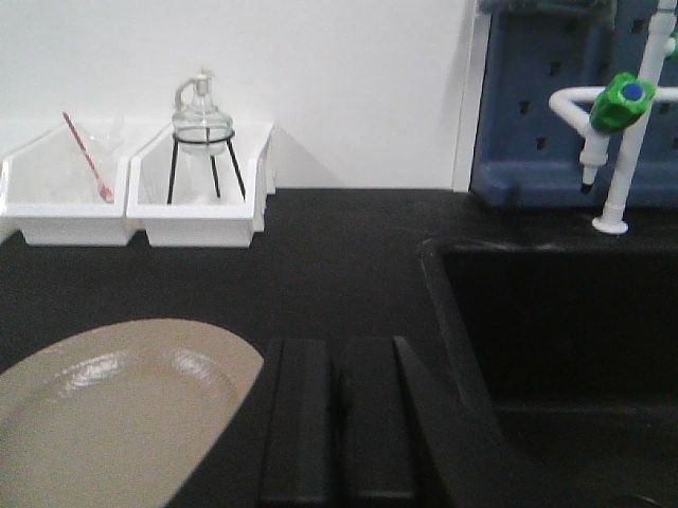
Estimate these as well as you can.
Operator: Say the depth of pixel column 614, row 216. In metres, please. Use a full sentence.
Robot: Pixel column 614, row 216 is at a depth of 0.704 m.
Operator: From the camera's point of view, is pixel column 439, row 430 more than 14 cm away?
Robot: no
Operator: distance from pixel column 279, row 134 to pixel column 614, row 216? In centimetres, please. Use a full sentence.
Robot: The distance of pixel column 279, row 134 from pixel column 614, row 216 is about 49.5 cm.
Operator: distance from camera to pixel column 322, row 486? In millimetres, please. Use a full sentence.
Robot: The distance between the lens and pixel column 322, row 486 is 71 mm.
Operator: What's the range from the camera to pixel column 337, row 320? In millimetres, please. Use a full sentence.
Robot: Pixel column 337, row 320 appears at a camera distance of 543 mm.
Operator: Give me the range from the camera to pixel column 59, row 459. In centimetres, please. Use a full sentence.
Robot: Pixel column 59, row 459 has a depth from the camera of 36.1 cm.
